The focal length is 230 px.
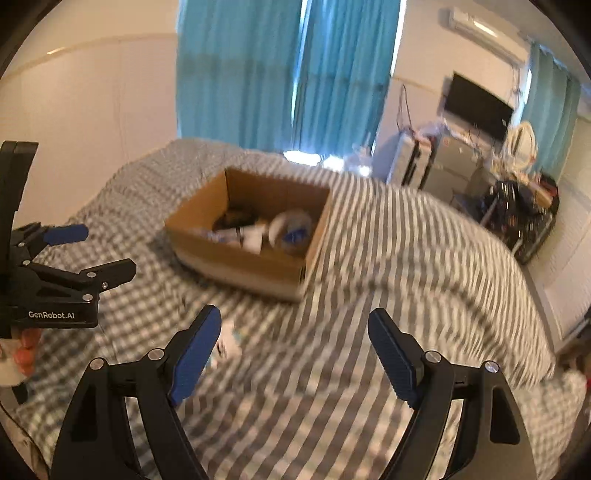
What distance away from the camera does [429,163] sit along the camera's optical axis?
1610mm

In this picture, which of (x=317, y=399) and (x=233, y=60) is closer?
(x=317, y=399)

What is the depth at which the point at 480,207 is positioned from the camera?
1277mm

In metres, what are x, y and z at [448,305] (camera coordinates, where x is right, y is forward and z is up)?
(0.202, 0.243, -0.075)

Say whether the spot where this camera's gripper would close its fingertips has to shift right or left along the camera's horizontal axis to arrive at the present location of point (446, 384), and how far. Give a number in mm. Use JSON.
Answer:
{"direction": "right", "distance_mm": 48}

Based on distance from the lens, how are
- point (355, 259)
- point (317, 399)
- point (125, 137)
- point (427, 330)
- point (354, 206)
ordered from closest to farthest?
point (317, 399) < point (427, 330) < point (355, 259) < point (354, 206) < point (125, 137)

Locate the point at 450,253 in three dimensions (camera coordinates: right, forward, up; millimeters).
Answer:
(260, 318, -9)

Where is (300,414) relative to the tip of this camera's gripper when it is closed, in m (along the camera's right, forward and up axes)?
(0.003, 0.015, -0.094)

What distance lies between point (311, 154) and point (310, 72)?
0.947 meters

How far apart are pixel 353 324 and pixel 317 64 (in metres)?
2.475

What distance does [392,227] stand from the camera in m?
0.423

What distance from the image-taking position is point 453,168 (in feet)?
5.025

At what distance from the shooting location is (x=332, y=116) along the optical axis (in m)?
2.069

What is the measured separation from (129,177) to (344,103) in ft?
7.199

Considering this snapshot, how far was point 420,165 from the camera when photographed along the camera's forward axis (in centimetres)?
161.6

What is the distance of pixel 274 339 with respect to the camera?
0.932 ft

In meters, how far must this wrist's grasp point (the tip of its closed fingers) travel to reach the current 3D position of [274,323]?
0.198

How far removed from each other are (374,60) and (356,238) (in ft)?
7.285

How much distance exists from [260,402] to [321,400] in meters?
0.051

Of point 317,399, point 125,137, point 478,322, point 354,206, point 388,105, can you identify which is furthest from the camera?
point 388,105

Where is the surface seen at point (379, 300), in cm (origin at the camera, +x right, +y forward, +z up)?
(10.3, 26.2, -6.5)

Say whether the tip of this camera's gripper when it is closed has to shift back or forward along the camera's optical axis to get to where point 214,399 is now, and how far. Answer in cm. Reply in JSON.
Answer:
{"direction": "forward", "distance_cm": 3.7}

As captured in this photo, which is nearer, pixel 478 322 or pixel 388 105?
pixel 478 322

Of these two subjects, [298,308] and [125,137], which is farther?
[125,137]

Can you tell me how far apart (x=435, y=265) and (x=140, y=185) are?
612 millimetres

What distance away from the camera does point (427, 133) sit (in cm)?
160.0

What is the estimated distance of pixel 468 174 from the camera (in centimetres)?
149.8
